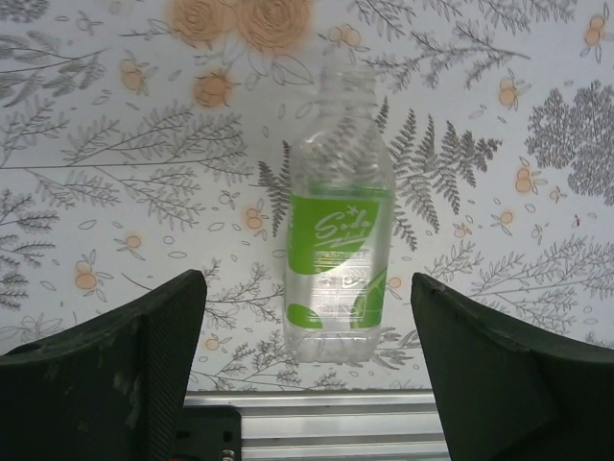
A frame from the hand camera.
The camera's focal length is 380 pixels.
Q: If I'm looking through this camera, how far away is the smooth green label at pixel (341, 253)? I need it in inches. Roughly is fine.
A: That's 8 in.
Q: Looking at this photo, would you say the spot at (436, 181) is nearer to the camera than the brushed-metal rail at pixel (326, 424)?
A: Yep
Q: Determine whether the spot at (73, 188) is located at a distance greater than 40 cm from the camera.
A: Nope
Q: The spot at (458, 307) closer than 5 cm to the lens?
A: Nope
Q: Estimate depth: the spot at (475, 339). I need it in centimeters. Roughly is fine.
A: I'd say 9 cm.
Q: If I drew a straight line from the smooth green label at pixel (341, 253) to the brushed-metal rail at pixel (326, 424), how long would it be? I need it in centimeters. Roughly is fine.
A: approx 17 cm
